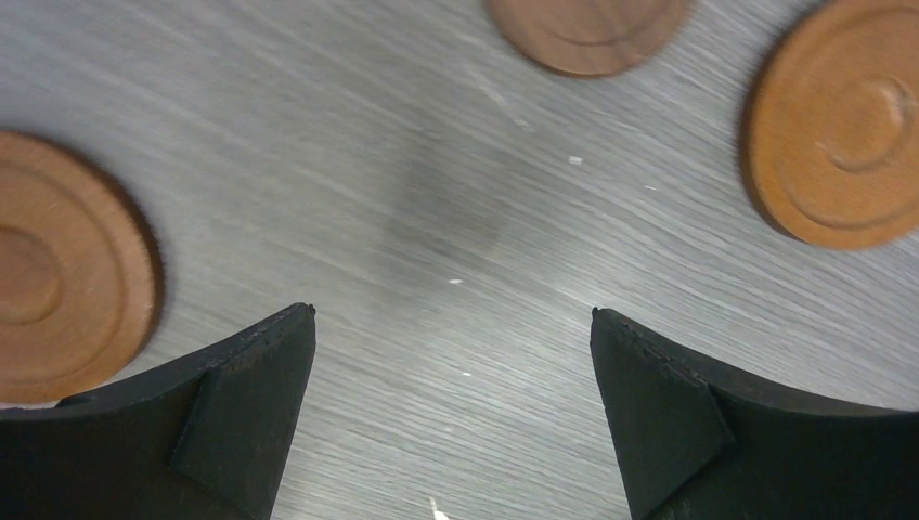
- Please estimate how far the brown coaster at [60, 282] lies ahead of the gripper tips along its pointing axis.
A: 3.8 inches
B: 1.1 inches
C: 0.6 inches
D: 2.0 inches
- B
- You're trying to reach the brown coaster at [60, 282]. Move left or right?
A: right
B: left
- B
